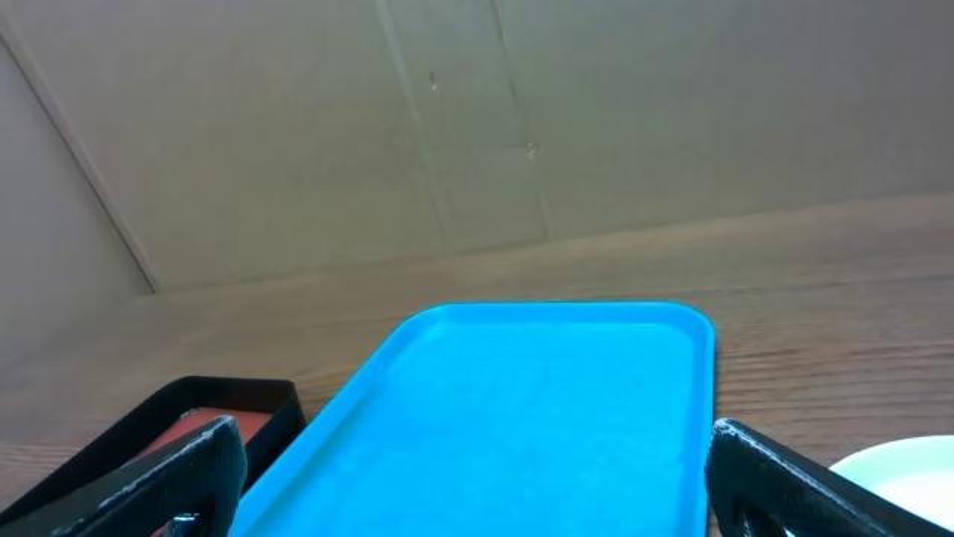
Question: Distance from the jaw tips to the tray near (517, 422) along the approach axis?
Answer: Approximately 20.3 centimetres

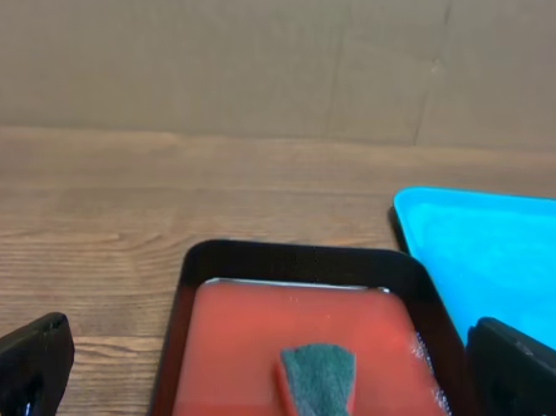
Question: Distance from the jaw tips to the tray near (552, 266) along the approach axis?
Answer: Approximately 25.3 centimetres

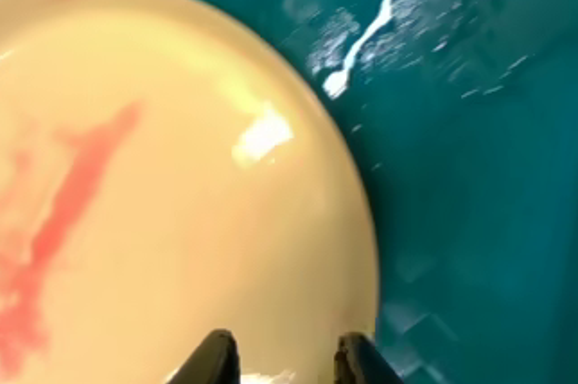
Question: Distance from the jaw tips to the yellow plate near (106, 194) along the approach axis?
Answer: Approximately 11.0 centimetres

